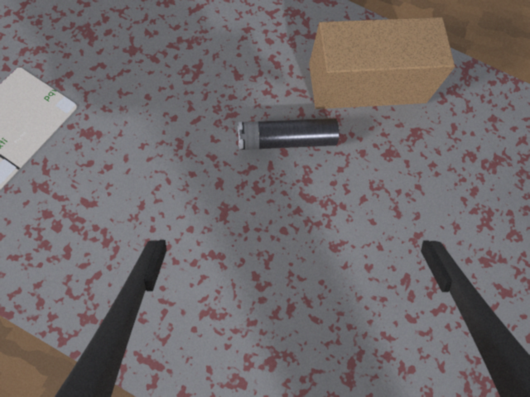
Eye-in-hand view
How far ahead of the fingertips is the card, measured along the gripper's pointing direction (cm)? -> 14.4
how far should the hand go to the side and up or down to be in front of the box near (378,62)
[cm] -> right 5.8 / up 3.9
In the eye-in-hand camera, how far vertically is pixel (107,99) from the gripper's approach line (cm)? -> up 0.9
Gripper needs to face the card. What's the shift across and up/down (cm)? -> left 17.0 / up 0.0
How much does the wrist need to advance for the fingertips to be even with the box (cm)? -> 13.7
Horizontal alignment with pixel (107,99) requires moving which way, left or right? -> left
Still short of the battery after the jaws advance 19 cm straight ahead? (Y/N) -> N
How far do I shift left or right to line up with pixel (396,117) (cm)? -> right 8.1
